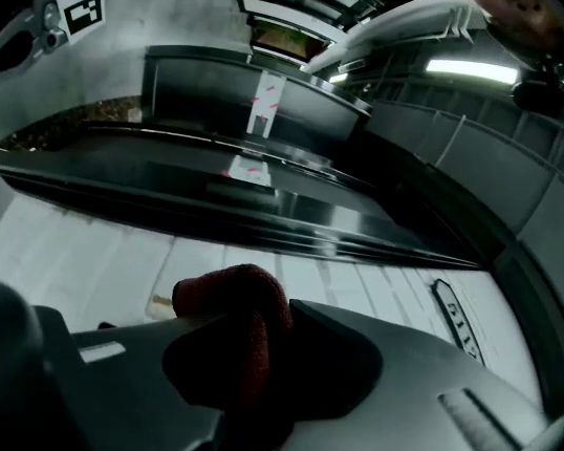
Operator: Quick one: depth of the surface at (344, 188)? In mm, please. A rough figure will do.
Robot: 1232 millimeters
Operator: Quick one: depth of the surface at (339, 267)? In mm, please. A rough figure will do.
Robot: 225 millimeters
Operator: Quick one: depth of the surface at (287, 278)? In mm, please. A rough figure will do.
Robot: 184 millimeters
Operator: Quick one: depth of the surface at (246, 203)? In mm, please. A rough figure will do.
Robot: 194 millimeters
Operator: Quick one: depth of the surface at (339, 129)? In mm, please. A rough figure will do.
Robot: 1711 millimeters
Operator: Quick one: depth of the surface at (300, 185)? In mm, please. A rough figure will do.
Robot: 922 millimeters
Operator: Judging from the image, how far is the surface at (339, 267) from the surface at (287, 278)? In mm, please. A rough figure will do.
Robot: 88 millimeters
